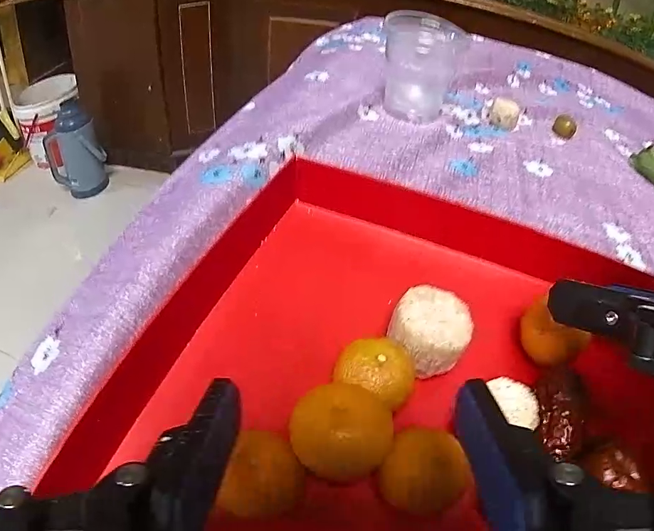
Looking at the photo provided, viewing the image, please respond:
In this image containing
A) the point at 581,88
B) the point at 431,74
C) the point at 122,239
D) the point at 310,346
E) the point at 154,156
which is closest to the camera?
the point at 310,346

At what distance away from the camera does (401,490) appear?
0.13 metres

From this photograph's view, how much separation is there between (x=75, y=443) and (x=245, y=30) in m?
1.41

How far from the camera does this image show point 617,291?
0.14 meters

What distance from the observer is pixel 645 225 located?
294 mm

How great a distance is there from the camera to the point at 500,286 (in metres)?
0.23

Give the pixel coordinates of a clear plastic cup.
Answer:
(418, 74)

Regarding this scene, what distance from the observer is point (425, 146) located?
1.102 feet

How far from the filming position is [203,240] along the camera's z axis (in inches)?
9.28

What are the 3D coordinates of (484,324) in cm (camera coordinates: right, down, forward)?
(8.1, 3.0, 21.2)

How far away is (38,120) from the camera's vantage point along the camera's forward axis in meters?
1.33

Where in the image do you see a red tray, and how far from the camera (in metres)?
[351,227], 0.258 metres

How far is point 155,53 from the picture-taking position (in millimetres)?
1208

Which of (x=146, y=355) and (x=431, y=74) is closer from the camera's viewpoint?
(x=146, y=355)

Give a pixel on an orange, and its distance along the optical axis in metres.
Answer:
(341, 431), 0.134 metres

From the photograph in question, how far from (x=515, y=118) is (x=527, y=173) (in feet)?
0.27

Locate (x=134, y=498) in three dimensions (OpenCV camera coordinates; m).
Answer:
(-0.034, 0.040, 0.062)

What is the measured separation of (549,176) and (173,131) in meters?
1.39

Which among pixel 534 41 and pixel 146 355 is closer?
pixel 146 355

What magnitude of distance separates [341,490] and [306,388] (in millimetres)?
48
